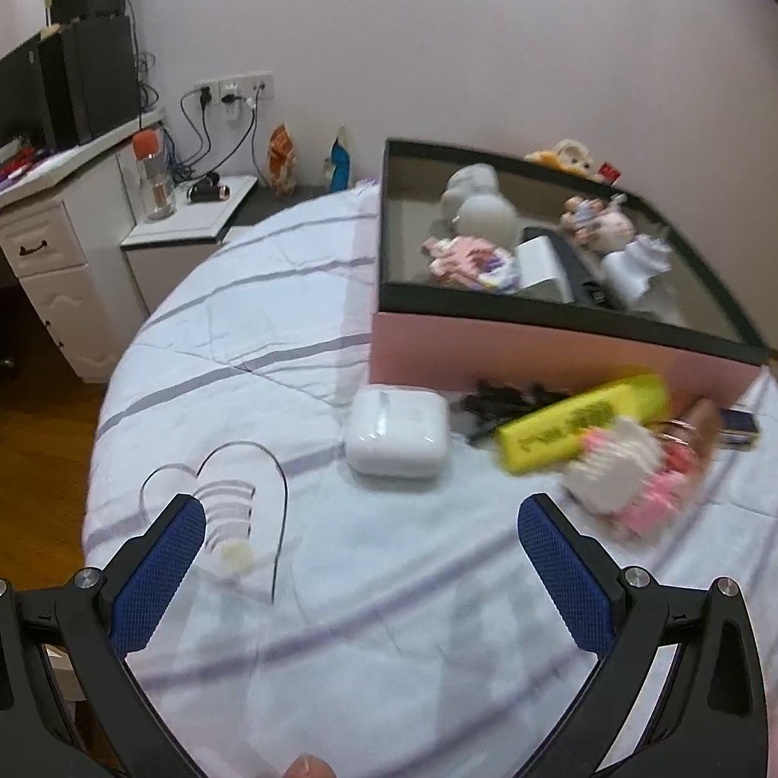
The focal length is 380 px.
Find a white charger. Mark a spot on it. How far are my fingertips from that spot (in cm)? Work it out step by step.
Where the fingertips would meet: pixel (358, 486), depth ≈ 13.1 cm
White charger: pixel (396, 434), depth ≈ 14.7 cm
Ahead = object depth - fingertip depth = 14.7 - 13.1 = 1.6 cm
Right of the fingertips ≈ 1.5 cm
Down from the fingertips ≈ -1.7 cm
Distance = √(ahead² + right² + down²) = √(1.6² + 1.5² + (-1.7)²) = 2.8 cm
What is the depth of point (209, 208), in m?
0.89
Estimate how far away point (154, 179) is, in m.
0.78
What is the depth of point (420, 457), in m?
0.14
